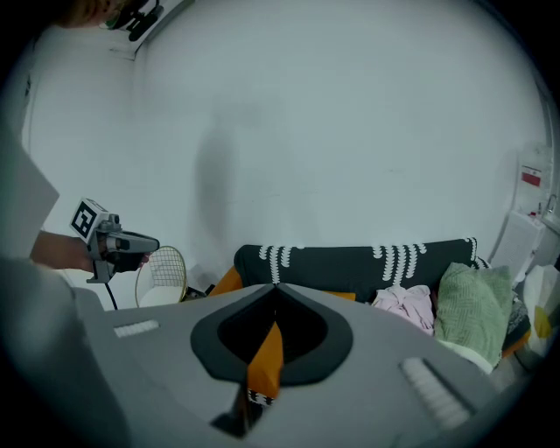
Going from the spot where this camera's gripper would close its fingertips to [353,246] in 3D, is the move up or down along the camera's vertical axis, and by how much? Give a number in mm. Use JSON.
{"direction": "down", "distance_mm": 99}

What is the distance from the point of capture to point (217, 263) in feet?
3.588

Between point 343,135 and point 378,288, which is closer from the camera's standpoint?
point 343,135

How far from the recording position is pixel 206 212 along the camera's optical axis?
900 mm

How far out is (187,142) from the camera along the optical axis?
2.353 feet

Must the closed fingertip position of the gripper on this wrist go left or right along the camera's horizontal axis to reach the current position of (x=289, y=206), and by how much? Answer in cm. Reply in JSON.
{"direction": "right", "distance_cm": 6.7}

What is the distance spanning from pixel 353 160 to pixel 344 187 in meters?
0.140

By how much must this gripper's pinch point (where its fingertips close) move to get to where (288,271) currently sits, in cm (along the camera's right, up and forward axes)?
(6.9, -27.6, 71.2)

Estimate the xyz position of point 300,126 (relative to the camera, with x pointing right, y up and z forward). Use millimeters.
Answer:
(105, 453, 552)

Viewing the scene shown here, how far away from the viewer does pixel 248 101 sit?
54.8cm

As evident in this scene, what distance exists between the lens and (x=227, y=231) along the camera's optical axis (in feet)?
3.019

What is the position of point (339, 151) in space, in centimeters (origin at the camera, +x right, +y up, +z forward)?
(28.8, 32.5, 54.9)

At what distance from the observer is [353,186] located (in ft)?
1.951

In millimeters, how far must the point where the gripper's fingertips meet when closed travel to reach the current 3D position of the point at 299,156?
642

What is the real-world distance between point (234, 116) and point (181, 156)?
0.500m

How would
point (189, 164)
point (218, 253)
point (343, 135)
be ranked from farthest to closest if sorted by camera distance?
point (218, 253) > point (189, 164) > point (343, 135)

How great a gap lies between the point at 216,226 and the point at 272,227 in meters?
0.434

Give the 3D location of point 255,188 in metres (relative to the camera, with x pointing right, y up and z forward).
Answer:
(-0.138, 0.189, 0.756)

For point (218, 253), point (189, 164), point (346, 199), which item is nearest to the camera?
point (346, 199)

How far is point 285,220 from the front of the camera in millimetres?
785

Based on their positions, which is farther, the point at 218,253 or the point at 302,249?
the point at 218,253

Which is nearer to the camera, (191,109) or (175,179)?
(191,109)

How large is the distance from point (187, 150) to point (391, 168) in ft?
3.986

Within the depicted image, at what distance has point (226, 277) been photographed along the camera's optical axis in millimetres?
881

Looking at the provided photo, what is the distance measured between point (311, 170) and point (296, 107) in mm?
320

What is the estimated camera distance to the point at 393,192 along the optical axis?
0.536m

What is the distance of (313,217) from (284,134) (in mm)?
463
